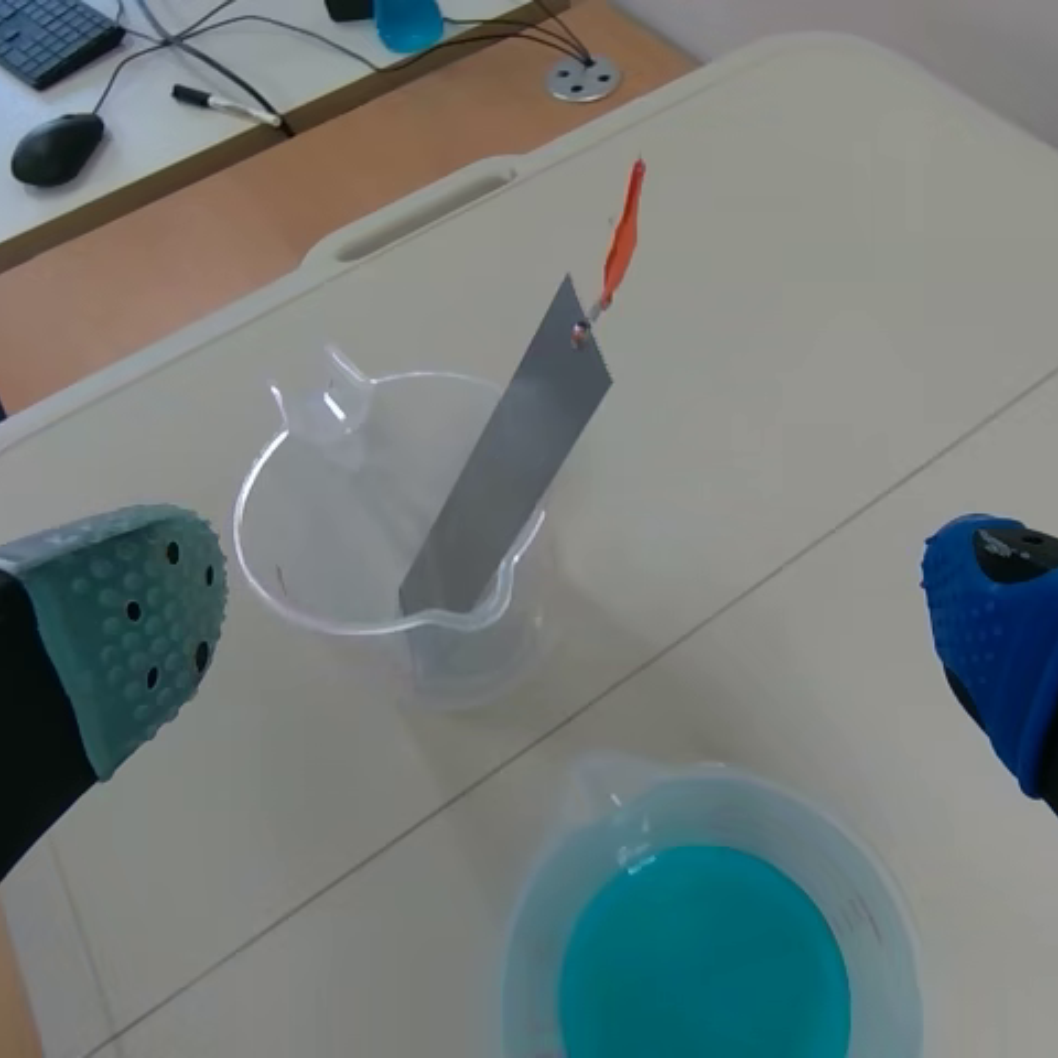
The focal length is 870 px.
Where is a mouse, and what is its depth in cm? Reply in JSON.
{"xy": [51, 155], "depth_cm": 79.7}
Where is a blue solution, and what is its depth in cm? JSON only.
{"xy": [702, 957], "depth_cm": 24.5}
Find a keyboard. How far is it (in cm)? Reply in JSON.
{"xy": [40, 42], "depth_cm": 90.3}
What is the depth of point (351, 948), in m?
0.27
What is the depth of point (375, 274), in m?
0.41
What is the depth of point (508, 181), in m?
0.46
